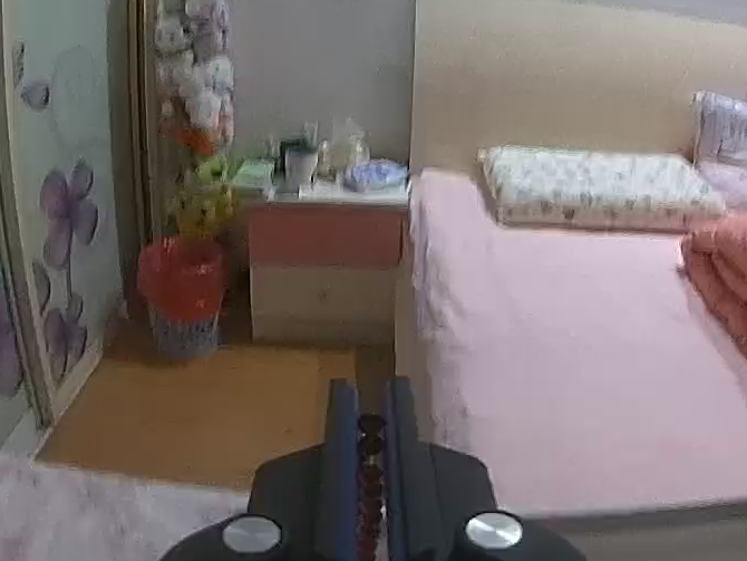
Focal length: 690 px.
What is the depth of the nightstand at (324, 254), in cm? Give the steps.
Physical size ≈ 46.1 cm
Edge pixels: (322, 342), (327, 183)
Size in pixels = √((327 - 322)² + (342 - 183)²) = 159 px
Distance from the camera = focal length × physical size / size in pixels = 690 × 46.1 / 159 = 200.1 cm
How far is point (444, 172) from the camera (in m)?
2.07
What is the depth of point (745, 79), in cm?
196.5
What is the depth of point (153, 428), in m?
1.58
